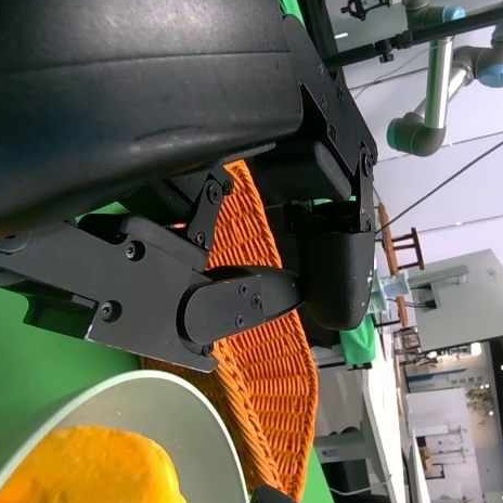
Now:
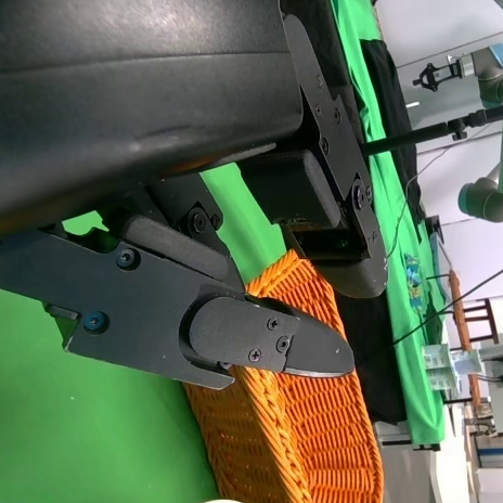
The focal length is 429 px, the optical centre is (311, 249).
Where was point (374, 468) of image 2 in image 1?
[309, 374]
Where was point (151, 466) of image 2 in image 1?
[77, 371]
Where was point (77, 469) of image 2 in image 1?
out of view
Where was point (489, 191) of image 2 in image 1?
[416, 125]
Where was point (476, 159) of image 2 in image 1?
[403, 96]
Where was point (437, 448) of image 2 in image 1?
[369, 366]
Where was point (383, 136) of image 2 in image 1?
hidden
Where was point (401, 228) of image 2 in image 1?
hidden
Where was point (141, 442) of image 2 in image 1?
[64, 347]
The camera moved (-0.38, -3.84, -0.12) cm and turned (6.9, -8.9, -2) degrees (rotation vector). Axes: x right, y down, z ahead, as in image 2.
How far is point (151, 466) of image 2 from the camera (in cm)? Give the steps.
In image 1: (77, 371)
Lens distortion: small
Without the rotation = (77, 371) rotated by (-6.9, 8.9, 2) degrees = (145, 411)
Disparity in y = 411 - 466 = -55 px
Pixels from centre = 411 - 249 = 162 px
Depth = (focal length * move down - pixels from centre * move ahead) / disparity = (429 * (-3.84) - 162 * (-0.12)) / (-55) = (-1647.36 - (-19.44)) / (-55) = -1627.92 / (-55) = 29.6 cm
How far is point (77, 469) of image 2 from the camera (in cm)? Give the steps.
In image 1: out of view, so can't triangulate
Depth ≈ 23.8 cm
